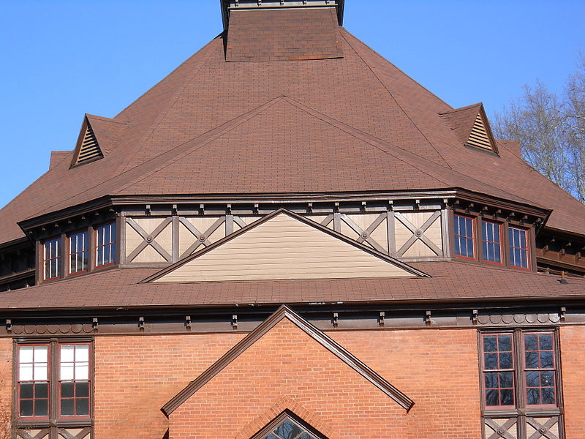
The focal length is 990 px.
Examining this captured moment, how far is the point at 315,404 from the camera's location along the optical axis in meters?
19.9

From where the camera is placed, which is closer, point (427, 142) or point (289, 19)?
point (427, 142)

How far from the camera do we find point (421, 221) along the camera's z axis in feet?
80.2

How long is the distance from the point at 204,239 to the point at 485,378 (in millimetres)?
7444

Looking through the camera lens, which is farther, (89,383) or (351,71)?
(351,71)

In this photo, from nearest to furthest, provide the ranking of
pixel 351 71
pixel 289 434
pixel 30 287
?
1. pixel 289 434
2. pixel 30 287
3. pixel 351 71

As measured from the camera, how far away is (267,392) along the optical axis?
19969 mm

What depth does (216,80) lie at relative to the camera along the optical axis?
30844mm

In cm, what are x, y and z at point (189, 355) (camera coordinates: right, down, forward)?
(-230, 303, 2222)

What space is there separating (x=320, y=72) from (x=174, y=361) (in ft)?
40.5

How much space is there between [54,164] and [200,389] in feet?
49.7

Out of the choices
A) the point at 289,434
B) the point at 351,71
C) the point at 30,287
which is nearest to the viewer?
the point at 289,434

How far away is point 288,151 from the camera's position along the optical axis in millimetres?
26562

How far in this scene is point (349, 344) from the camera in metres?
22.1

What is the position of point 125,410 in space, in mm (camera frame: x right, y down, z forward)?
(-3711, 4247, 22078)

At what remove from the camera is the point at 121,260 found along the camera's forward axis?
2425 centimetres

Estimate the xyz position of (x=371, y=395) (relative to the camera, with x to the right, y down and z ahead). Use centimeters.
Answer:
(159, 351, 1986)

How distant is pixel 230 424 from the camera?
1984 centimetres

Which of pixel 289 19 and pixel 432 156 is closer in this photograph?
pixel 432 156

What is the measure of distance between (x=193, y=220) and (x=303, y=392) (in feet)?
20.7

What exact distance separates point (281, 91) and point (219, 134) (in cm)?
371

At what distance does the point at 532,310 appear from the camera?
874 inches

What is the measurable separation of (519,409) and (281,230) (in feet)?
22.2
